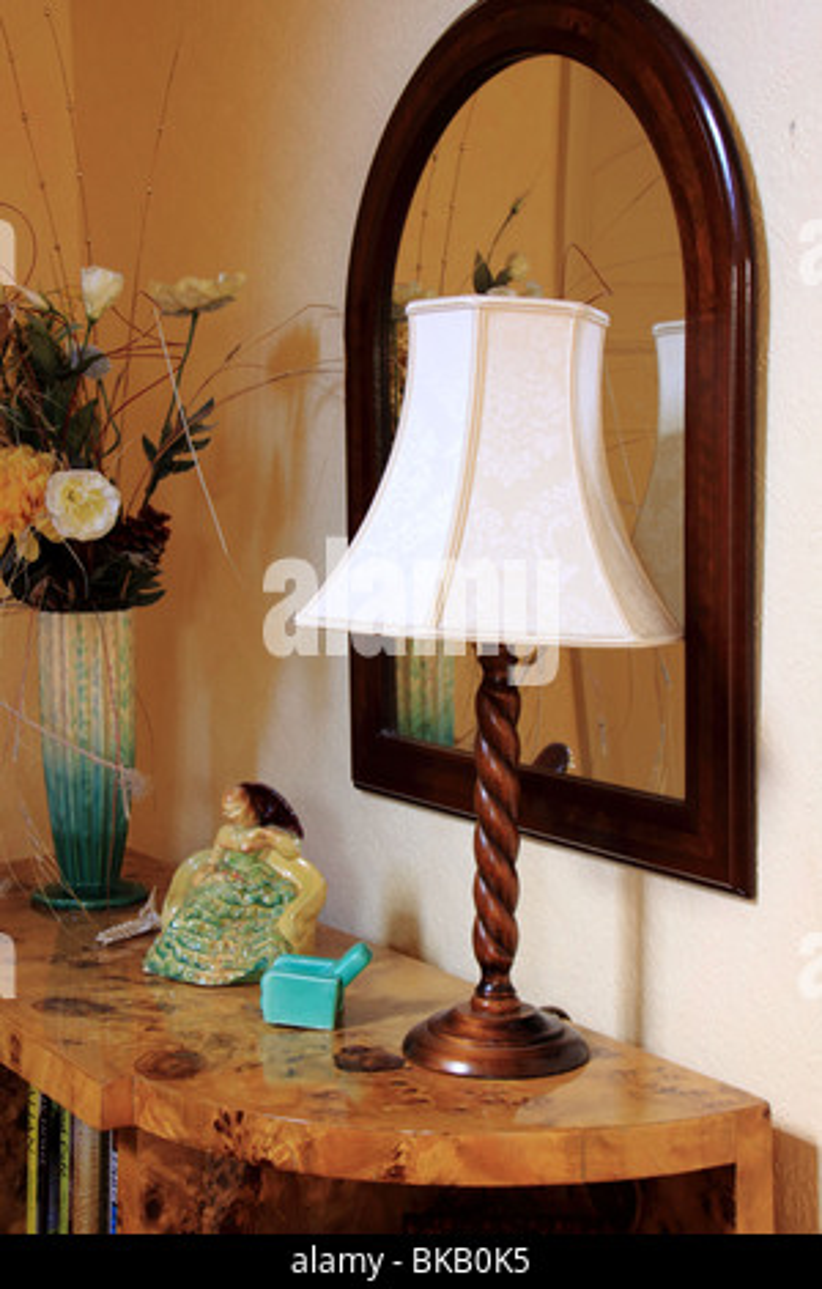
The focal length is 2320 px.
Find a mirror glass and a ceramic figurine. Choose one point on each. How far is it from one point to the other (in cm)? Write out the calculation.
Mirror glass: at (623, 259), depth ≈ 167.0 cm
Ceramic figurine: at (239, 898), depth ≈ 183.0 cm
Offset in the image plane ≈ 55.8 cm
Depth offset = 183.0 - 167.0 = 16.0 cm
Total distance = √(offset in the image plane² + depth offset²) = √(55.8² + 16.0²) = 58.0 cm
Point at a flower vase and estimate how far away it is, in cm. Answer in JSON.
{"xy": [89, 752], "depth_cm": 201.7}
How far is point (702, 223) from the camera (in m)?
1.601
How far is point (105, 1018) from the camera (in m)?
1.742
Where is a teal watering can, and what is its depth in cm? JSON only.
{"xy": [310, 988], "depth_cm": 170.3}
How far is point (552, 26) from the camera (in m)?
1.709
